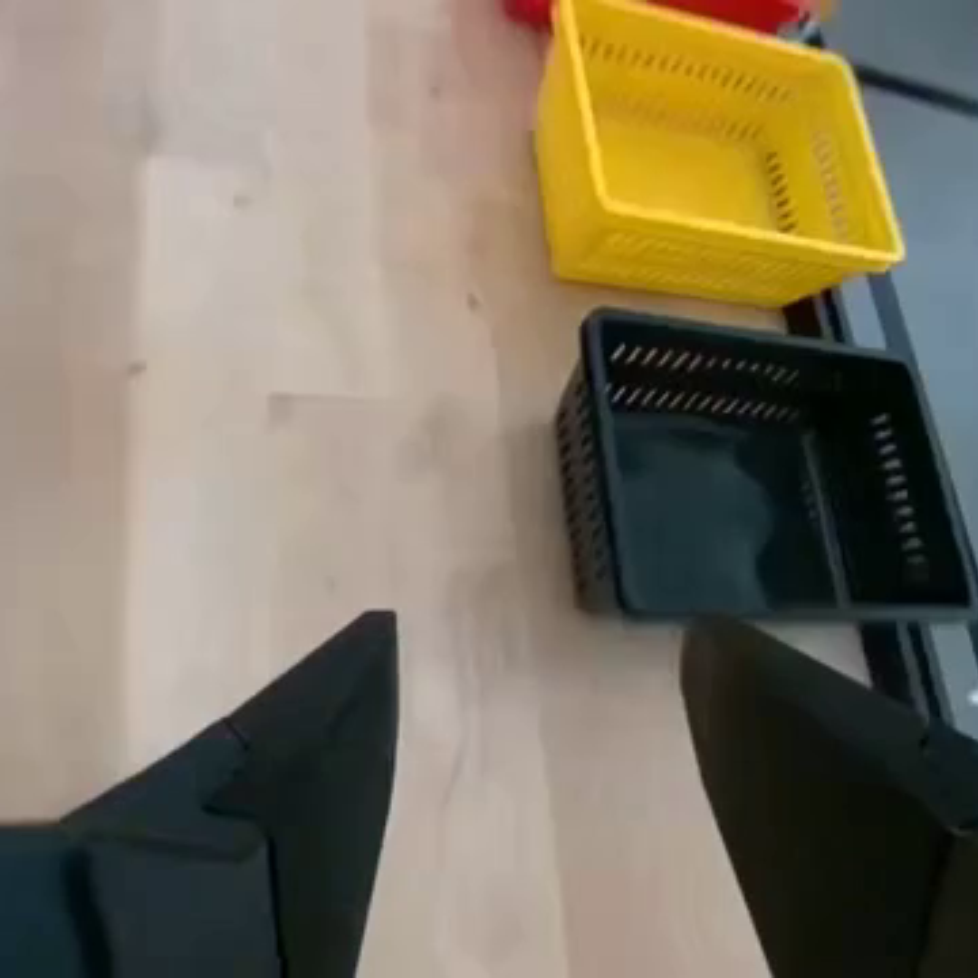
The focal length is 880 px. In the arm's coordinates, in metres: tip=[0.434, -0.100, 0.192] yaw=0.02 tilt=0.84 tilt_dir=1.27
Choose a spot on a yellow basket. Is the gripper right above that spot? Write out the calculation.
Yellow basket: at (713, 186)
Where the gripper would land: (285, 788)
Gap right in the image ≈ 0.182 m
Gap up in the image ≈ 0.287 m
Image right, in the arm's axes = (cos(yaw), sin(yaw)) = (cos(0.02), sin(0.02)) = (1.000, 0.020)
Image up, in the arm's axes = (-sin(yaw), cos(yaw)) = (-0.020, 1.000)
Move = gap right × image right + gap up × image up = 0.182 × (1.000, 0.020) + 0.287 × (-0.020, 1.000) = (0.176, 0.291) m
Target = tip + move = (0.434, -0.100) + (0.176, 0.291) = (0.610, 0.191) m
Distance to move = √(0.176² + 0.291²) = 0.340 m
Lined up (within 0.02 m)? 0.340 ≥ 0.02, so no
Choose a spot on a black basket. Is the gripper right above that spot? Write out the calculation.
Black basket: at (751, 457)
Where the gripper would land: (285, 788)
Gap right in the image ≈ 0.189 m
Gap up in the image ≈ 0.143 m
Image right, in the arm's axes = (cos(yaw), sin(yaw)) = (cos(0.02), sin(0.02)) = (1.000, 0.020)
Image up, in the arm's axes = (-sin(yaw), cos(yaw)) = (-0.020, 1.000)
Move = gap right × image right + gap up × image up = 0.189 × (1.000, 0.020) + 0.143 × (-0.020, 1.000) = (0.186, 0.147) m
Target = tip + move = (0.434, -0.100) + (0.186, 0.147) = (0.620, 0.047) m
Distance to move = √(0.186² + 0.147²) = 0.237 m
Lined up (within 0.02 m)? 0.237 ≥ 0.02, so no
